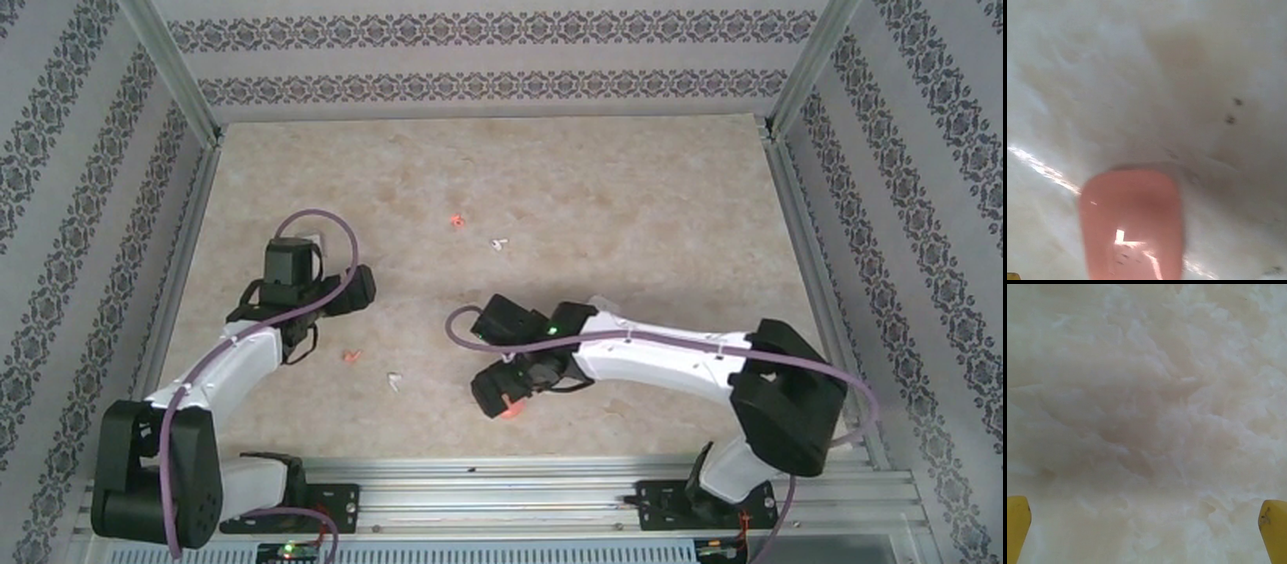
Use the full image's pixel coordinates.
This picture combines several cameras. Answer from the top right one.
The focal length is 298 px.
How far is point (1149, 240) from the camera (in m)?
0.14
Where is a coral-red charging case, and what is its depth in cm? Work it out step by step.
Location: (1131, 232)
Edge pixels: (1082, 237), (1183, 230)
Size in the image = √((1183 - 1082)² + (237 - 230)²) = 101 px
Real size ≈ 4.8 cm
Distance = focal length × real size / size in the image = 298 × 4.8 / 101 = 14.2 cm
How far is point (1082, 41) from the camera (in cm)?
13.1
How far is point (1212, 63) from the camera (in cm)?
12.8
